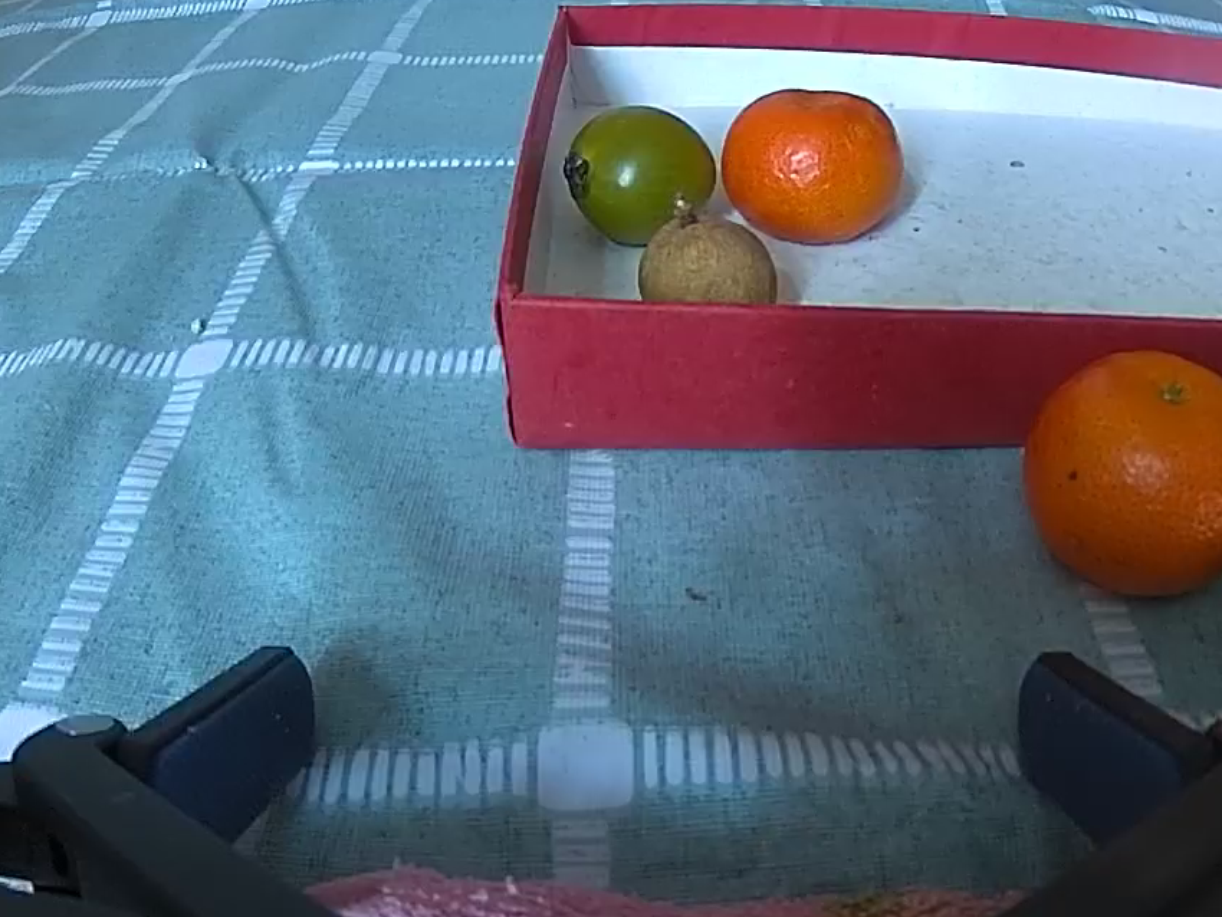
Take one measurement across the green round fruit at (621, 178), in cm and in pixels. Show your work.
Real span ≈ 3.4 cm
Opposite edges: (579, 207), (694, 130)
Apparent span = √((694 − 579)² + (207 − 130)²) = 138 px
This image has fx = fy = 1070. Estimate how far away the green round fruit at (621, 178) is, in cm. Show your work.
Distance from the camera = focal length × real span ÷ apparent span = 1070 × 3.4 ÷ 138 = 26.4 cm
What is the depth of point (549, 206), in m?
0.258
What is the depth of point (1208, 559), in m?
0.159
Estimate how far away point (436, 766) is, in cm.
14.4
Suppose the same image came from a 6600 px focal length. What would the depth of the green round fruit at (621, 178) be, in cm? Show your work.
Distance from the camera = focal length × real span ÷ apparent span = 6600 × 3.4 ÷ 138 = 162.6 cm
